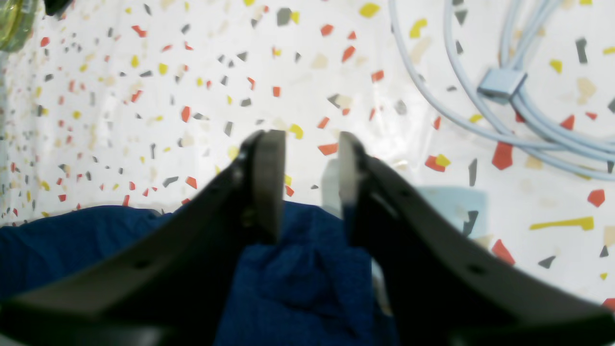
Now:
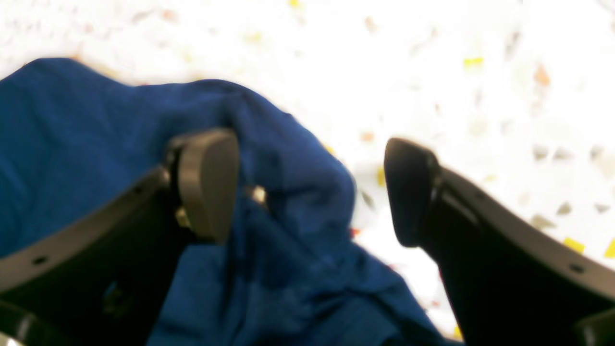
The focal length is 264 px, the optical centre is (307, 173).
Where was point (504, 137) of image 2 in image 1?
hidden
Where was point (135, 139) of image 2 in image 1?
hidden
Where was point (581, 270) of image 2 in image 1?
on the gripper
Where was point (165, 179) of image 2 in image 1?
on the gripper
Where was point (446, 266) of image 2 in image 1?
on the gripper
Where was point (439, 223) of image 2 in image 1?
on the gripper
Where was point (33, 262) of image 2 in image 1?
on the gripper
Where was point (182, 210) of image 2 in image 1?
on the gripper
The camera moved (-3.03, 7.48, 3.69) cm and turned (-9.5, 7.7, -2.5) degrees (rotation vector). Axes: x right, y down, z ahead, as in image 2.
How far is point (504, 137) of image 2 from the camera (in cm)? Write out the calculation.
Match in image 1: hidden, so can't triangulate
Depth: about 13.9 cm
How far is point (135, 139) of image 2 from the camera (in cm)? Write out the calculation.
Match in image 1: hidden, so can't triangulate
Depth: about 17.3 cm
